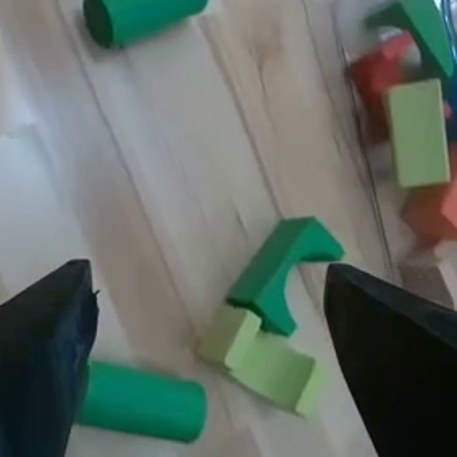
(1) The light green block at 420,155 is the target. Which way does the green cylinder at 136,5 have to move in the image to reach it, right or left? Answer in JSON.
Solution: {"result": "right"}
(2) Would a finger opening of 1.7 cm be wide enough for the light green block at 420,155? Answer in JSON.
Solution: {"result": false}
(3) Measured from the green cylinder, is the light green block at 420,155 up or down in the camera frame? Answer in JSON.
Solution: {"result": "down"}
